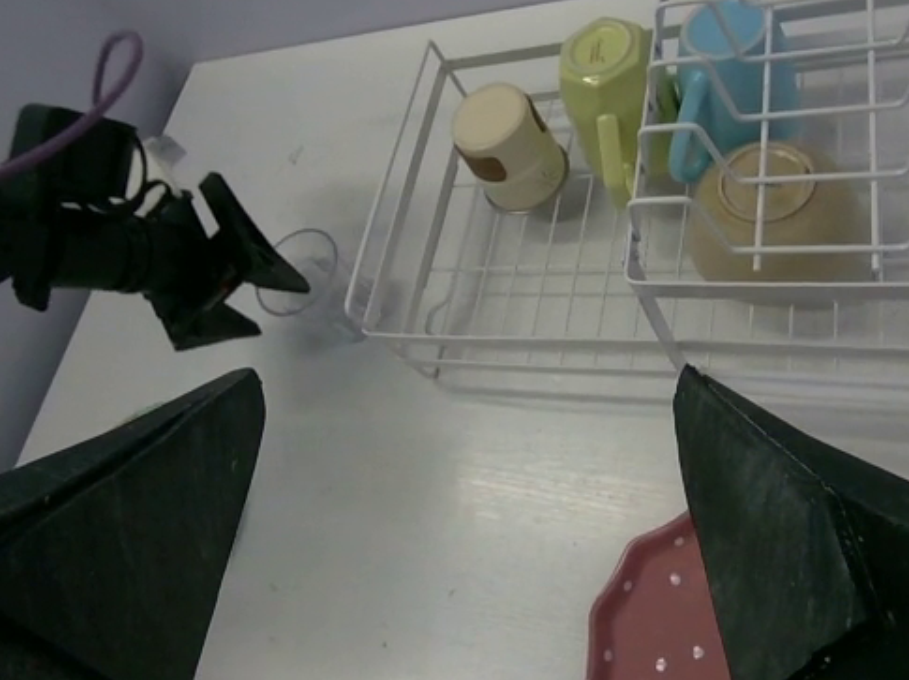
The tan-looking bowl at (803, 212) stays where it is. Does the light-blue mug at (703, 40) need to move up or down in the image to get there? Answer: down
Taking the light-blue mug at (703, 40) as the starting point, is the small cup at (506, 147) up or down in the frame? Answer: down
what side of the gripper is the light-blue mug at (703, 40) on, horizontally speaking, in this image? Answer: right
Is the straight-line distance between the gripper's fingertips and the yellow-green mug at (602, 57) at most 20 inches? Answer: yes
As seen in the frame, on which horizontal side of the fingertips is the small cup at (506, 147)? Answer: right
